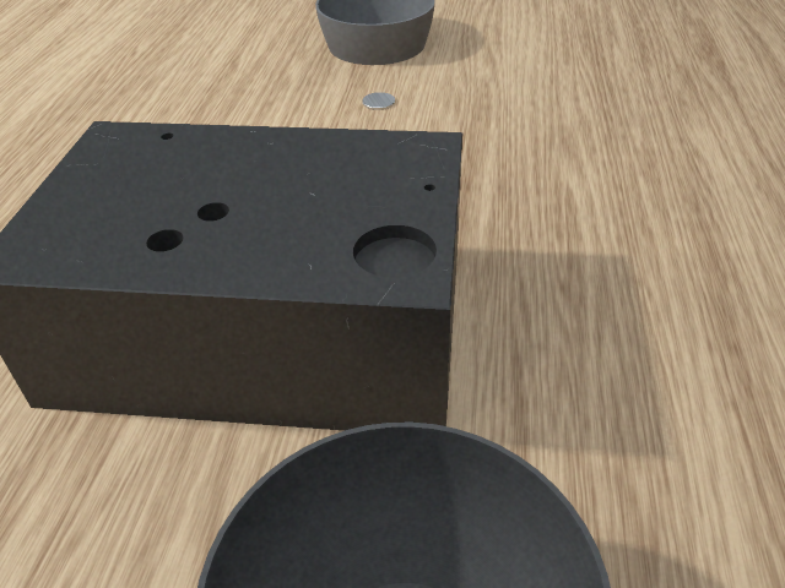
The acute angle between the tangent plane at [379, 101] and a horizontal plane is 1°.
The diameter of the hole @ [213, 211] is 1.1 centimetres.
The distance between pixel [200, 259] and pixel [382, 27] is 29.2 centimetres.
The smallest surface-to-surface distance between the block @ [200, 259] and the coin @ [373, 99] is 13.9 centimetres.
